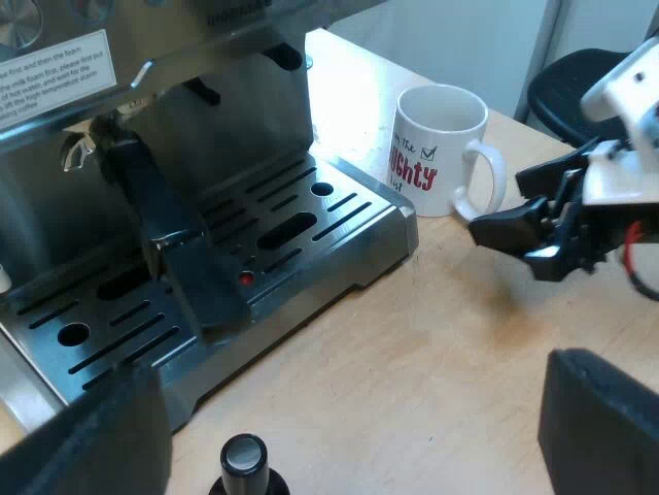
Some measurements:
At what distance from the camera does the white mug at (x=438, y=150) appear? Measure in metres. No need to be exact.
It's 0.53 m away.
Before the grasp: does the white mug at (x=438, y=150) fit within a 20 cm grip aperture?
Yes
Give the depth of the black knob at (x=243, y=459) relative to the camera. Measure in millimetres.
It's roughly 326 mm from the lens.
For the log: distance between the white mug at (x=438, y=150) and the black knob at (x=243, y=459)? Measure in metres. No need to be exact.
They're about 0.31 m apart.
